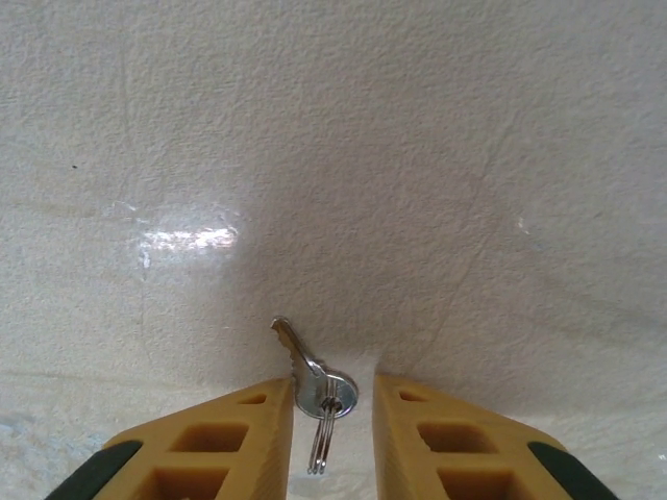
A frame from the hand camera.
1. From this vantage point, how far off is the key near (311, 375)? (in centimetres) A rough figure will do. Write numbers in words.
Nine centimetres
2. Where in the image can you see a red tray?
Not in the image
